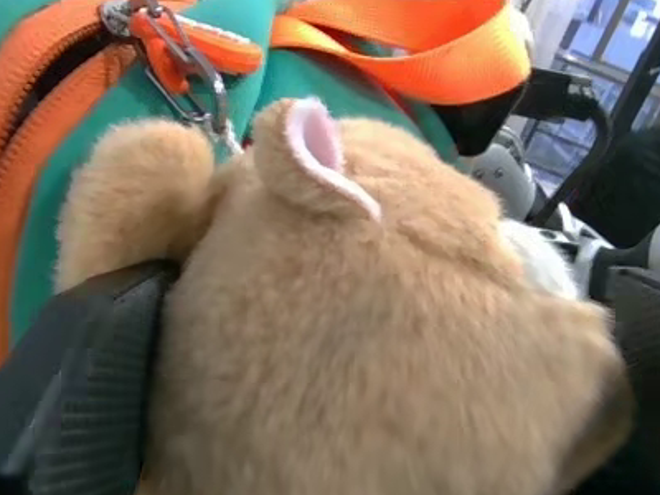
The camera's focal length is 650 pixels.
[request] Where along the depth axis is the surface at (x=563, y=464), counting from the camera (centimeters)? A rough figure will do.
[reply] around 8 centimeters
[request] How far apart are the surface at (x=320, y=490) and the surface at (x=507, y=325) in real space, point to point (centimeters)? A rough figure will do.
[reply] around 3 centimeters
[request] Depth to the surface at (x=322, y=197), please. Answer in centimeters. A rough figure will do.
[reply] around 8 centimeters
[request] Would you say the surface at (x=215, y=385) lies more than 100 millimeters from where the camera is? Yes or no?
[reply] no
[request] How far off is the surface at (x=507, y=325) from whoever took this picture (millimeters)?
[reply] around 81 millimeters
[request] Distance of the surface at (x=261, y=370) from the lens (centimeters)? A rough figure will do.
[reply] around 8 centimeters
